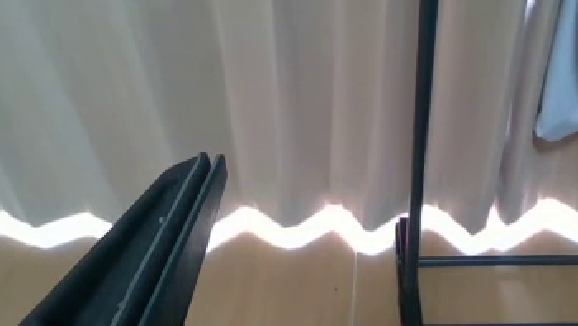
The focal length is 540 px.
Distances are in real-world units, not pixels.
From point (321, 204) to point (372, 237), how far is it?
0.12 m

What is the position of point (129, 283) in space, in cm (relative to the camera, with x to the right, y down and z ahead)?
(-4.0, 3.1, 14.5)

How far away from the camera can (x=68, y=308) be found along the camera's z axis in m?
0.14

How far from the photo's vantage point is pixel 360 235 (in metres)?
1.09

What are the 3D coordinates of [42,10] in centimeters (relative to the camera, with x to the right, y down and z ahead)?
(-37.5, -23.3, 91.4)

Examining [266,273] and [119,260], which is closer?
[119,260]

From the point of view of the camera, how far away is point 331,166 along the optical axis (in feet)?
3.32

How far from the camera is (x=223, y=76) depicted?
0.93 metres

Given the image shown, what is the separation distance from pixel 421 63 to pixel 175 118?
47.7 centimetres

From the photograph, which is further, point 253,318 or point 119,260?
point 253,318

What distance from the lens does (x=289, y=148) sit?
100.4 centimetres

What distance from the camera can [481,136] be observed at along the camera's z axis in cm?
95.0

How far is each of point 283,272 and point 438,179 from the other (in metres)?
0.35

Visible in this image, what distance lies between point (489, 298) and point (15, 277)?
90.1cm

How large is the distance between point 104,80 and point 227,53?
0.721ft

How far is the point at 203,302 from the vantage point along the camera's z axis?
40.37 inches

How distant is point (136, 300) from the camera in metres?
0.14

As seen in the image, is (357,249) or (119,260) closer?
(119,260)

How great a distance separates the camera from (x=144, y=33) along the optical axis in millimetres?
911

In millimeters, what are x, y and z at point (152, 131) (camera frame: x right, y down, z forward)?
(-238, -54, 1014)

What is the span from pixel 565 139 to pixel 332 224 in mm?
474
